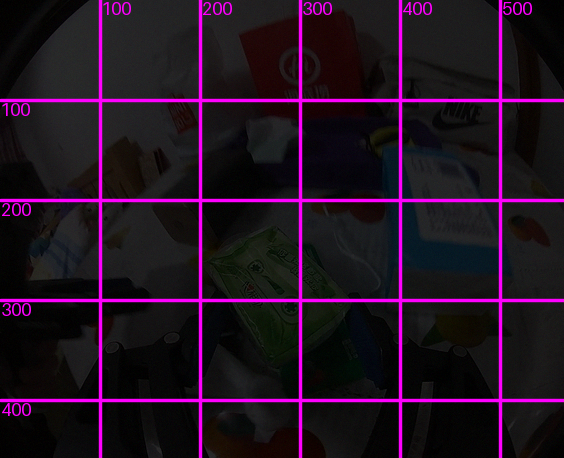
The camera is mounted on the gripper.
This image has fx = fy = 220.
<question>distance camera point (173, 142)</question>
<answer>490 mm.</answer>
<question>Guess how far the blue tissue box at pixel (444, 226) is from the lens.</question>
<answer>108 mm.</answer>
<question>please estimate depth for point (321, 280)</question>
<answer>111 mm.</answer>
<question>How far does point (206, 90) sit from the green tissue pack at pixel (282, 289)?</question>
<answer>446 mm.</answer>
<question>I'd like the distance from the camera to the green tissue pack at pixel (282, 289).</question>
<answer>108 mm.</answer>
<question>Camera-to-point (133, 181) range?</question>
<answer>785 mm.</answer>
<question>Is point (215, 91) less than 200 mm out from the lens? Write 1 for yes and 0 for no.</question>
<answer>0</answer>
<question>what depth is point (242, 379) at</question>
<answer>112 mm.</answer>
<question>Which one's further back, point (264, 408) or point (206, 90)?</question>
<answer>Point (206, 90).</answer>
